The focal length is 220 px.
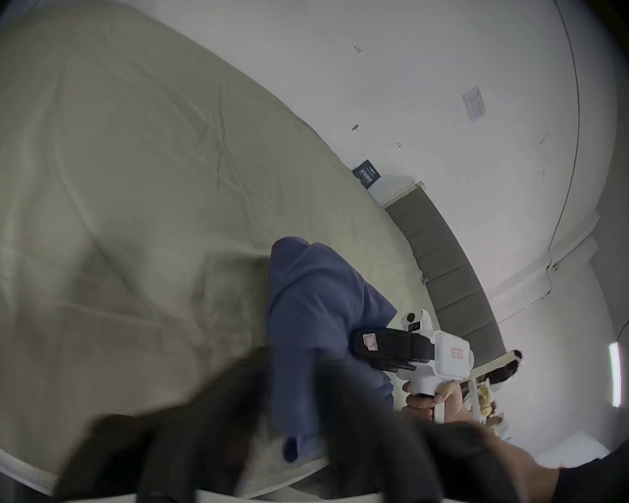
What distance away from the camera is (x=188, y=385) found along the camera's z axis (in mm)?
101

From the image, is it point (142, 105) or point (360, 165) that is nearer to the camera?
point (142, 105)

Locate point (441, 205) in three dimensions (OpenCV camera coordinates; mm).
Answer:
(1074, -388, 1623)

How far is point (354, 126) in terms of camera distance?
3.489 feet

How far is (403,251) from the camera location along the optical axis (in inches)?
39.38

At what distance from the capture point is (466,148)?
3.951 ft

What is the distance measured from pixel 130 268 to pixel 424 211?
1.414 meters

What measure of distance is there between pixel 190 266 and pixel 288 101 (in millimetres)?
1065

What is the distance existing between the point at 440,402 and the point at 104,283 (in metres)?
0.390

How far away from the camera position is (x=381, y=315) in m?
0.246

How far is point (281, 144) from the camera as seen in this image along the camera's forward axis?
45.3 cm

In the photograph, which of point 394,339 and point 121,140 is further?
point 394,339

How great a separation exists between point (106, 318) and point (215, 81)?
54.4cm

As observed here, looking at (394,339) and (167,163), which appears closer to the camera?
(167,163)

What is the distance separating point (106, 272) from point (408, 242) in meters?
1.323

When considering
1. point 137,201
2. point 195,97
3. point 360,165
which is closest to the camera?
point 137,201

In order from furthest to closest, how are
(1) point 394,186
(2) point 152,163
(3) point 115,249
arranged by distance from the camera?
(1) point 394,186 → (2) point 152,163 → (3) point 115,249

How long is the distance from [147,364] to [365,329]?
0.217 m

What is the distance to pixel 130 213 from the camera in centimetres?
12.1

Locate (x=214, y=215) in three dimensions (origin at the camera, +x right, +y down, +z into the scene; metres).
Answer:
(-0.095, -0.035, 0.192)

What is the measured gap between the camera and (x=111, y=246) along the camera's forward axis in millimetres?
99

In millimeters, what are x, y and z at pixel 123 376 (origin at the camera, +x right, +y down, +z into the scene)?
(-101, 67, 72)

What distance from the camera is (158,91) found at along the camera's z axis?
7.75 inches
